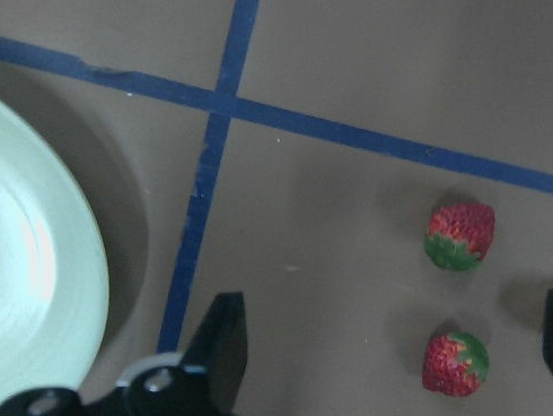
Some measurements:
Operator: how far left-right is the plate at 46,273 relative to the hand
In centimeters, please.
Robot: Roughly 15.4 cm left.
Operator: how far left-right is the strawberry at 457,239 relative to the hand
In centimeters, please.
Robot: Roughly 3.3 cm right.
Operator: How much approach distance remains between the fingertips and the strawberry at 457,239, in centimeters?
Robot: Around 8.3 cm forward.
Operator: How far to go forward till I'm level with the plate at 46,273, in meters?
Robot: Approx. 0.074 m.
